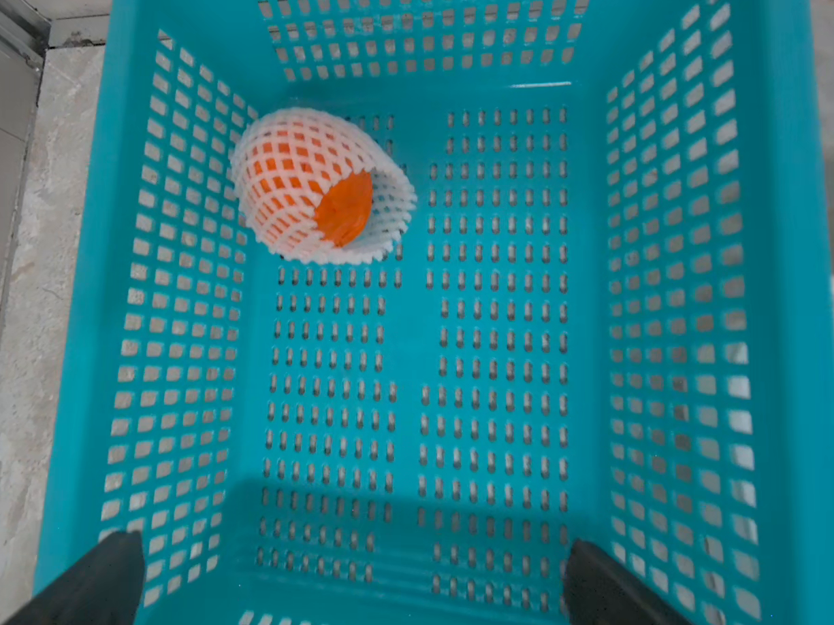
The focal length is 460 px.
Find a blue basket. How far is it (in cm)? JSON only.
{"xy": [359, 443], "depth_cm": 25.5}
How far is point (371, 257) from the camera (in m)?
0.236
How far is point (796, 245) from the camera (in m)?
0.136
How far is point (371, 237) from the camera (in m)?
0.233
